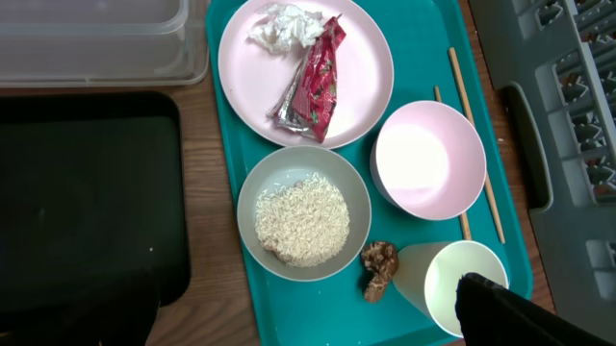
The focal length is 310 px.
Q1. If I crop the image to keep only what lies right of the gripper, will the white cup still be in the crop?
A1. Yes.

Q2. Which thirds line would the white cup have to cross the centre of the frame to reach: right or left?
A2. Left.

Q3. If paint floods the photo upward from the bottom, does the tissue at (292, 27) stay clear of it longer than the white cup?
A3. Yes.

